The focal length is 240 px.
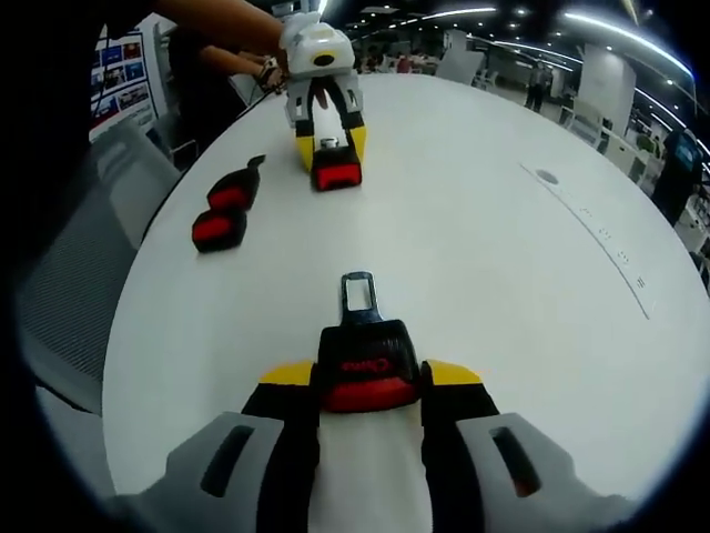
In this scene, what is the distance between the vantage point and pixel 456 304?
0.471 ft

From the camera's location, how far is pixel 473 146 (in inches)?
12.61

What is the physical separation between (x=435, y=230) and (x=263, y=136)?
0.42 meters

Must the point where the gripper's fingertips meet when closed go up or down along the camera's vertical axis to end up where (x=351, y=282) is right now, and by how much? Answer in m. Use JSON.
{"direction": "up", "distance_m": 0.048}

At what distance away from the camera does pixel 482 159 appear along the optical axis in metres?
0.29

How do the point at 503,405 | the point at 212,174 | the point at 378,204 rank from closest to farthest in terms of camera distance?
the point at 503,405, the point at 378,204, the point at 212,174

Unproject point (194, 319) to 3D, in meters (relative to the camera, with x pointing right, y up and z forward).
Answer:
(-0.126, -0.043, 0.140)

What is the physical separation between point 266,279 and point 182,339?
84mm

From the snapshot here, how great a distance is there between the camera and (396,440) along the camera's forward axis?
9.3cm

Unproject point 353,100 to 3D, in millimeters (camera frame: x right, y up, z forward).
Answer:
(-11, 201, 241)

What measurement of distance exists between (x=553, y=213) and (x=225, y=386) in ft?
1.17

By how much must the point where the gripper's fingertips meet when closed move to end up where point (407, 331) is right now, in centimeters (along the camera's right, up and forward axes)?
(2.1, 2.4, -0.3)

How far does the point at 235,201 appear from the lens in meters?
0.21

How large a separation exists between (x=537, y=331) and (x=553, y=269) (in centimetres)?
7.2

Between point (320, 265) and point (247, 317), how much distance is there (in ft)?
0.21

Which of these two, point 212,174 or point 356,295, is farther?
point 212,174

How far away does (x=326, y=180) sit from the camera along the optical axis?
22.6 cm

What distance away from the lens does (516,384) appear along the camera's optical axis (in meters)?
0.10

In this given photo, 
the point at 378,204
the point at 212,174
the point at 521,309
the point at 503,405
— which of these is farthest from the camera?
the point at 212,174

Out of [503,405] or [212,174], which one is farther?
[212,174]

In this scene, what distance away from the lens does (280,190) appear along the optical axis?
0.804ft

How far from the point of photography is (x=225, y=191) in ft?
0.67

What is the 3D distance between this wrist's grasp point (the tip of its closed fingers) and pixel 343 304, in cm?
4.3

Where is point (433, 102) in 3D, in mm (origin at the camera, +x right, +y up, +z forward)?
(193, 435, 509)

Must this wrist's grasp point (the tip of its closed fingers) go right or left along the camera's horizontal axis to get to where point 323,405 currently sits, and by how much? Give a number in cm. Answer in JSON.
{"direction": "left", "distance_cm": 2.2}

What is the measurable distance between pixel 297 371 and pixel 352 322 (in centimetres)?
4.7

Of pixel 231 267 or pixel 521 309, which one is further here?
pixel 231 267
